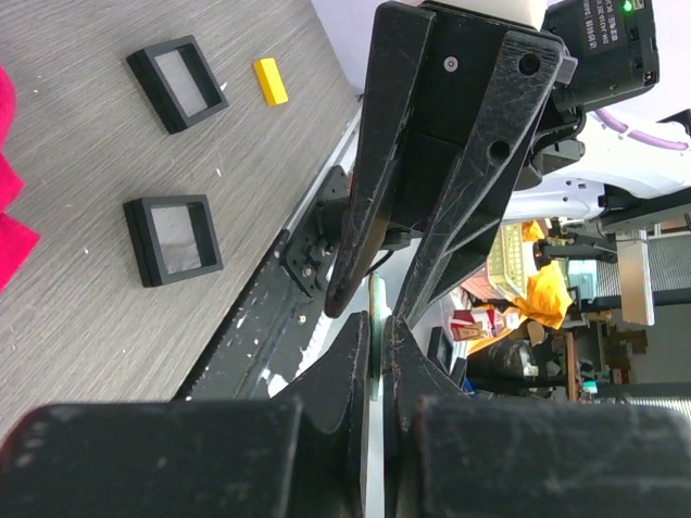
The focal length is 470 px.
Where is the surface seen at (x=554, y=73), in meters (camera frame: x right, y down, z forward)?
(0.076, -0.067, 0.164)

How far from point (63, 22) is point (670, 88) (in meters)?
0.72

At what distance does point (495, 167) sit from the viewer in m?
0.17

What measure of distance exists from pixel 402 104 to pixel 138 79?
0.31 m

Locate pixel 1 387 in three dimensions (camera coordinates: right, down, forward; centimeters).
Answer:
(-20.3, 7.6, 29.2)

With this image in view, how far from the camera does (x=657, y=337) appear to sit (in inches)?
180.65

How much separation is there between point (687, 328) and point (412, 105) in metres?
5.50

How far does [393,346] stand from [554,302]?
1682 mm

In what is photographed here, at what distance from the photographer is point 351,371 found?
0.297 feet

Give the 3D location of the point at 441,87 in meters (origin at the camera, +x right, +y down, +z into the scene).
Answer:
(0.039, -0.069, 0.186)

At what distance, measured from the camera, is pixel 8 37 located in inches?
12.80

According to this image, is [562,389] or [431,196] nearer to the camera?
[431,196]

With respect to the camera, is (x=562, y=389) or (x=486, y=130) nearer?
(x=486, y=130)

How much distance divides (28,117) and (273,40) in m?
0.33

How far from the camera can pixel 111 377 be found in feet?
1.15

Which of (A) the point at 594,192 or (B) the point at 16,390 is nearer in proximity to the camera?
(B) the point at 16,390

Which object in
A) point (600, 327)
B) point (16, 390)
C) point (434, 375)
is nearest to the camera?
point (434, 375)

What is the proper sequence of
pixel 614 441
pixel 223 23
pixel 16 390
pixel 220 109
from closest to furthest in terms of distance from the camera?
pixel 614 441 < pixel 16 390 < pixel 220 109 < pixel 223 23

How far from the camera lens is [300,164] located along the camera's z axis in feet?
1.96

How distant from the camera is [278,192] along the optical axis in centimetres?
55.1

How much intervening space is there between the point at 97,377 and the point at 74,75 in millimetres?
221

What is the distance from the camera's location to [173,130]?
0.42 metres

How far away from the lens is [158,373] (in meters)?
0.38
